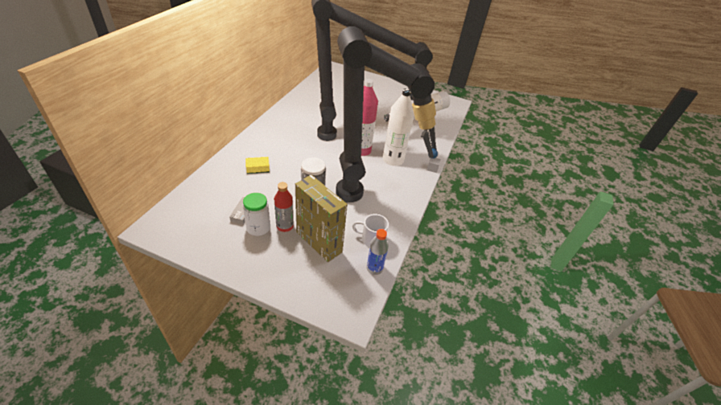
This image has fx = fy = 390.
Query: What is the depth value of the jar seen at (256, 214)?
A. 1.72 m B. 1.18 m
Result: B. 1.18 m
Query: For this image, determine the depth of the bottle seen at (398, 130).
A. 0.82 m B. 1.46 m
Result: B. 1.46 m
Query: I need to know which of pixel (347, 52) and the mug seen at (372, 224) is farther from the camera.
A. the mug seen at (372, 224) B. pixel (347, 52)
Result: A. the mug seen at (372, 224)
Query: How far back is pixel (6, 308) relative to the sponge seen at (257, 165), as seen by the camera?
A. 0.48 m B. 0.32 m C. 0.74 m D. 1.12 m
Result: A. 0.48 m
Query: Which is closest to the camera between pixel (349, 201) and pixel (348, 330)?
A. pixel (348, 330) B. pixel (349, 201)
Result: A. pixel (348, 330)
